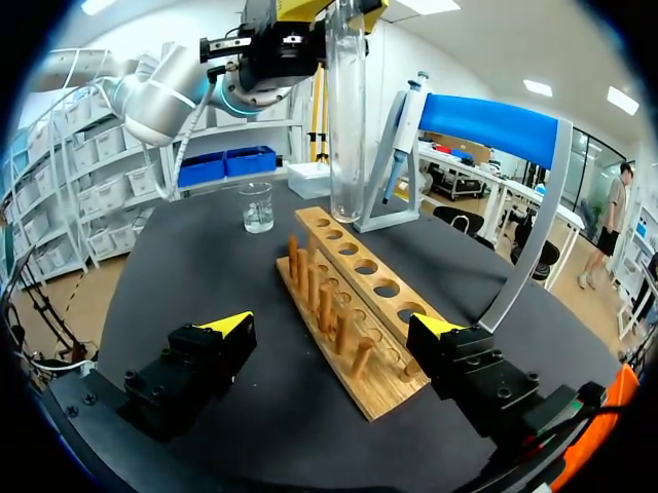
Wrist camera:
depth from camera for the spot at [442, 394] The depth is 66 mm.
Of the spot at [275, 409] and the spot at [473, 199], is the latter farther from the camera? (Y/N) Y
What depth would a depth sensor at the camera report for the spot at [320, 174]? About 530 mm.
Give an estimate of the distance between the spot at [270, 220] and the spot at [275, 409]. About 328 mm, straight-line.
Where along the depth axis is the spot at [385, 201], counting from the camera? Roughly 333 mm from the viewpoint.
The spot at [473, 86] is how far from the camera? The spot at [473, 86] sits about 2968 mm away.
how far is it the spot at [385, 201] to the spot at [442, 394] My estimate is 297 mm.
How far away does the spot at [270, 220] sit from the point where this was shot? About 403 mm from the camera.
